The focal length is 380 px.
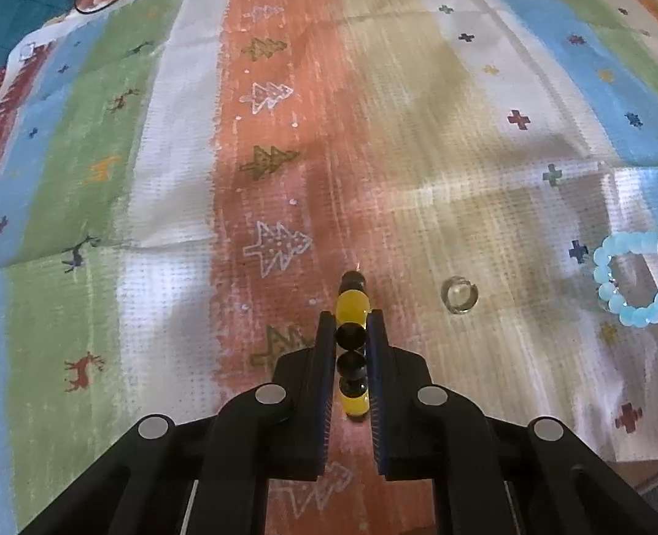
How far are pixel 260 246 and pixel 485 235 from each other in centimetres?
13.8

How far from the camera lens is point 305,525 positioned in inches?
6.30

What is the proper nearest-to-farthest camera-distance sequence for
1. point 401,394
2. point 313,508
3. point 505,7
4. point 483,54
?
point 401,394, point 313,508, point 483,54, point 505,7

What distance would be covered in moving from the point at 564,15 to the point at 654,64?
0.14 meters

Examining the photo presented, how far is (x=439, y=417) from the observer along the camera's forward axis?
0.07 m

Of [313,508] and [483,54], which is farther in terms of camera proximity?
[483,54]

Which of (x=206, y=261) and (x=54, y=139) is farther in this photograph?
(x=54, y=139)

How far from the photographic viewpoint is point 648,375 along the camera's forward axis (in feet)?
0.55

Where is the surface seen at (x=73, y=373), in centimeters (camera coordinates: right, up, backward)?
(-16.7, -7.3, -19.9)

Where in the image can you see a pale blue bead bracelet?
(630, 279)

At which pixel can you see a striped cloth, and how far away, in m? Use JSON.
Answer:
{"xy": [159, 133], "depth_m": 0.268}

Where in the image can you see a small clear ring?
(458, 294)

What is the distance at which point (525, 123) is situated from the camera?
0.24 meters

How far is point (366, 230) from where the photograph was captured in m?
0.23

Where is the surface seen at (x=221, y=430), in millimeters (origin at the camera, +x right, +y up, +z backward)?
(-21, -31, -66)

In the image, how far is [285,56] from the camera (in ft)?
0.96

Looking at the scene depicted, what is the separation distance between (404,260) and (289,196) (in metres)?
0.08

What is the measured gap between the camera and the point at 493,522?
0.04m

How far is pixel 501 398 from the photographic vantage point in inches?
7.20

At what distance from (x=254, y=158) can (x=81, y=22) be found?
1.486ft
